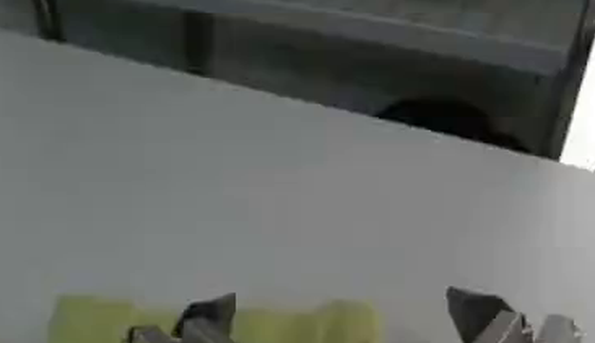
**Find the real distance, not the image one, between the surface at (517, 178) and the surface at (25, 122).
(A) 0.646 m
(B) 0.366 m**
(B) 0.366 m

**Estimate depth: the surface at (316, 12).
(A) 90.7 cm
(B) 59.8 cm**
(A) 90.7 cm

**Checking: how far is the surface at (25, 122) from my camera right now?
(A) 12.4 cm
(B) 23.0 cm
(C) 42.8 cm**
(C) 42.8 cm

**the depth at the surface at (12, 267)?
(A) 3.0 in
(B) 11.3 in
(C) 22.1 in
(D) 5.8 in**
(B) 11.3 in

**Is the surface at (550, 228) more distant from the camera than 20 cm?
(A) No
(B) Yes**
(B) Yes

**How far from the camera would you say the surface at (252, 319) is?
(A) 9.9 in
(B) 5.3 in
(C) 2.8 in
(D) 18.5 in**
(A) 9.9 in

